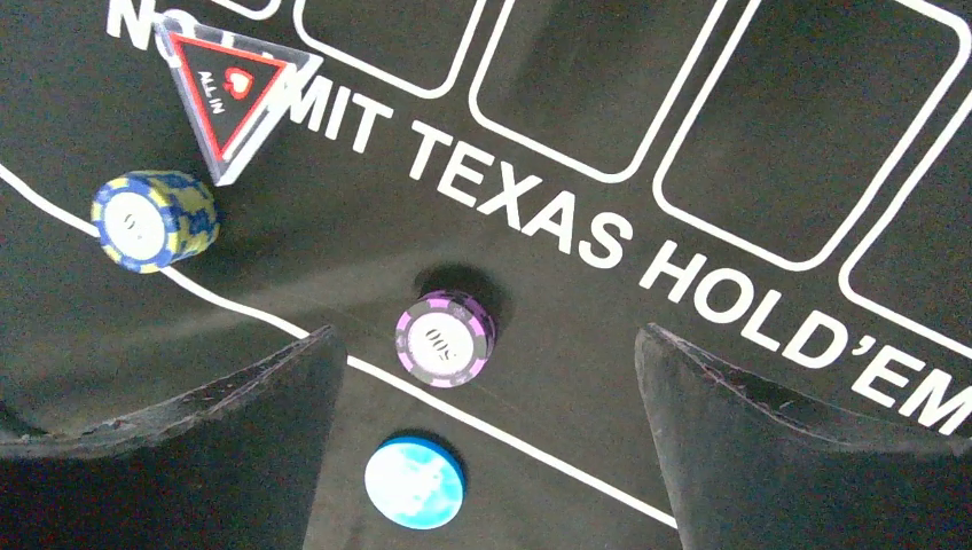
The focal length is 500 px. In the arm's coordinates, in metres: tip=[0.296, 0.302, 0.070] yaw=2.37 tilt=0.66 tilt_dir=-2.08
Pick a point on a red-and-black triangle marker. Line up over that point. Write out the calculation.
Red-and-black triangle marker: pixel (230, 75)
Spot straight below the gripper: (519, 281)
Offset right in the image ≈ -0.116 m
Offset up in the image ≈ 0.085 m
Image right, in the arm's axes = (cos(yaw), sin(yaw)) = (cos(2.37), sin(2.37)) = (-0.717, 0.697)
Image up, in the arm's axes = (-sin(yaw), cos(yaw)) = (-0.697, -0.717)
Move = offset right × image right + offset up × image up = -0.116 × (-0.717, 0.697) + 0.085 × (-0.697, -0.717) = (0.024, -0.142) m
New position = tip + move = (0.296, 0.302) + (0.024, -0.142) = (0.320, 0.160) m
Length of the move = √(0.024² + (-0.142)²) = 0.144 m
Lined up before the move (within 0.02 m)? 0.144 ≥ 0.02, so no
